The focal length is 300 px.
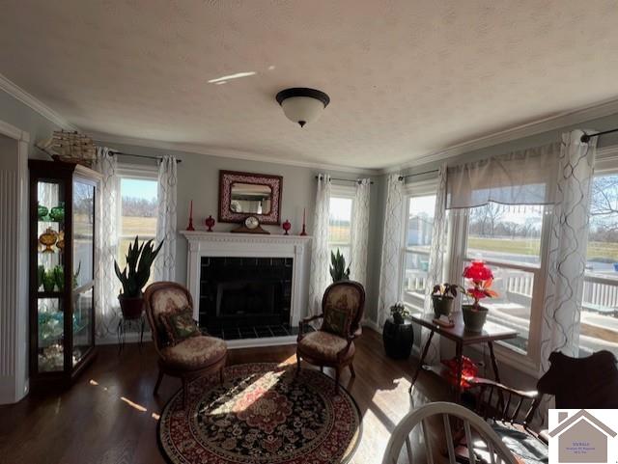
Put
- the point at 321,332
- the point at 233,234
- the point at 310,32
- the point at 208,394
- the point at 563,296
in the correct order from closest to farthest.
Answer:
the point at 310,32 < the point at 563,296 < the point at 208,394 < the point at 321,332 < the point at 233,234

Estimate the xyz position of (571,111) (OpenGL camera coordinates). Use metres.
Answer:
(1.90, 0.87, -2.14)

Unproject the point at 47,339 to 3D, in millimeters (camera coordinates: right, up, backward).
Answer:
(-2317, -951, -2623)

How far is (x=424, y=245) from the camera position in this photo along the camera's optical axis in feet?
12.7

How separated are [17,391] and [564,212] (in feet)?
14.5

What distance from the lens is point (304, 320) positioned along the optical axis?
3.10m

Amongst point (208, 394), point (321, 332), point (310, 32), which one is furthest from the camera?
point (321, 332)

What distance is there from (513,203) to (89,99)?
3611 mm

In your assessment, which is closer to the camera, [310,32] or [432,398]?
[310,32]

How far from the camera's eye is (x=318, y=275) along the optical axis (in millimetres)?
4285

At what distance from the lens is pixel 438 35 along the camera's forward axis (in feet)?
4.46

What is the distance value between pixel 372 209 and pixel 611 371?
332 cm

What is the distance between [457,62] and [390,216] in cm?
265

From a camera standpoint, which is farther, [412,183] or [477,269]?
[412,183]

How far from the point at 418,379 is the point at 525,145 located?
245cm

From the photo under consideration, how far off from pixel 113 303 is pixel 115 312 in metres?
0.11

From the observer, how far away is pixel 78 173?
264cm

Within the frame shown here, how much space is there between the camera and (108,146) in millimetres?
3430

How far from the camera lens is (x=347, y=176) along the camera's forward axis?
4.48 meters

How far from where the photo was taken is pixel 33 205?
243 cm

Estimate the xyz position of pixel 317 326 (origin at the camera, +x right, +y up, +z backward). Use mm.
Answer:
(121, -1391, -4348)

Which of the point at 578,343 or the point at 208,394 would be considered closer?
the point at 578,343

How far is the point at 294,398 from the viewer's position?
8.55 feet
